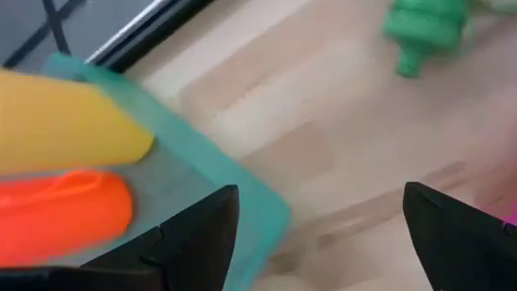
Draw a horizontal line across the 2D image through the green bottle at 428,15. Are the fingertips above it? no
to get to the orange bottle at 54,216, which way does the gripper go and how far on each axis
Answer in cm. left by 21.0 cm, down by 8.7 cm, forward by 12.7 cm
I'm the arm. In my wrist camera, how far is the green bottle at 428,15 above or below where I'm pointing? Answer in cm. up by 6.3 cm
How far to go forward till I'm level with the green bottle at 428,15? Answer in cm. roughly 10.2 cm
